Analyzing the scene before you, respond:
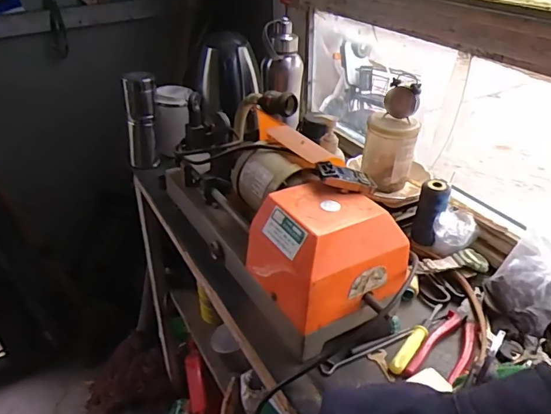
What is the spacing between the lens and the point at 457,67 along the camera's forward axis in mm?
651

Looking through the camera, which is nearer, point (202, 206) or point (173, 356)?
point (202, 206)

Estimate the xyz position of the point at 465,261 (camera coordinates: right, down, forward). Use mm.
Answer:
(275, 79, 656)

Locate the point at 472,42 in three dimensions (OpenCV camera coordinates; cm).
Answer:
(26.1, -21.8, 60.4)

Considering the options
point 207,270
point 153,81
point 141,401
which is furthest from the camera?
point 141,401

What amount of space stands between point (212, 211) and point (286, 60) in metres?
0.33

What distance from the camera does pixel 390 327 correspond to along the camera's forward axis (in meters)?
0.57

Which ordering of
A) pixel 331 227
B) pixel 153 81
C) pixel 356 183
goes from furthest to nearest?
pixel 153 81, pixel 356 183, pixel 331 227

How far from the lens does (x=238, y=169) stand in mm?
650

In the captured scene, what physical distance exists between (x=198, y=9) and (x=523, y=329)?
3.094 feet

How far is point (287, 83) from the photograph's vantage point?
2.822ft

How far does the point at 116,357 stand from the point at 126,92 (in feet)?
2.57

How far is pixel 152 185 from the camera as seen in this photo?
88.4 centimetres

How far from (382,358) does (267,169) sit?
0.910ft

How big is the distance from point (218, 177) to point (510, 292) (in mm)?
439

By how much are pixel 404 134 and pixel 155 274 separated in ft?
2.48

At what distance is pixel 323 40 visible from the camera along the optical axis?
2032 mm

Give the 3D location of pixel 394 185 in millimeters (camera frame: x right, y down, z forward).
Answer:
(192, -35, 732)

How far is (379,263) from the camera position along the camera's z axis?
528mm

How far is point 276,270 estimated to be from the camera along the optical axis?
1.760 feet

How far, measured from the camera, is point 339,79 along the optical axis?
7.696 feet

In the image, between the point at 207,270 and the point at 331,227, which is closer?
the point at 331,227
